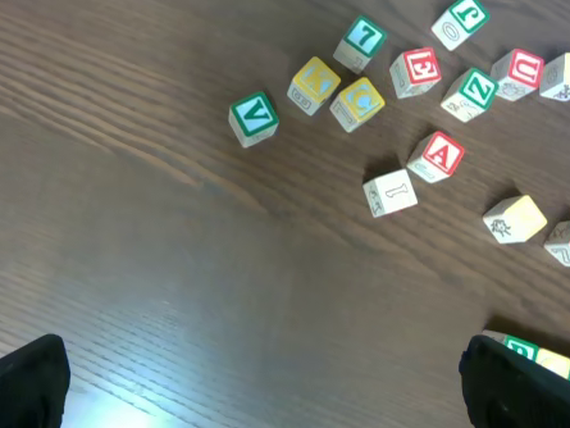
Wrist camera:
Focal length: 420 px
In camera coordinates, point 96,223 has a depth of 32.7cm.
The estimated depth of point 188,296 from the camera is 33.2cm.
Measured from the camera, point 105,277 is 32.3cm away.
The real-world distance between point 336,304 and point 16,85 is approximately 32.3cm.
